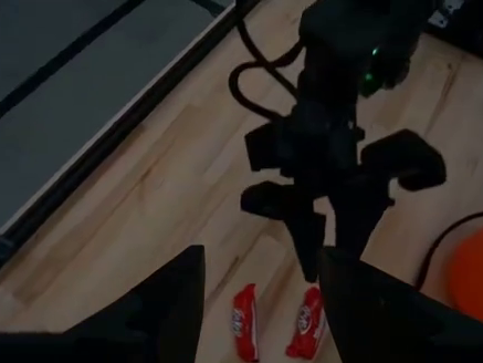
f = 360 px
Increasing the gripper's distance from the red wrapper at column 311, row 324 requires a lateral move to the left.
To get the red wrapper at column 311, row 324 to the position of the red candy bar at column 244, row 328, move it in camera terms 83 millimetres left, 2 millimetres down and 6 millimetres back.
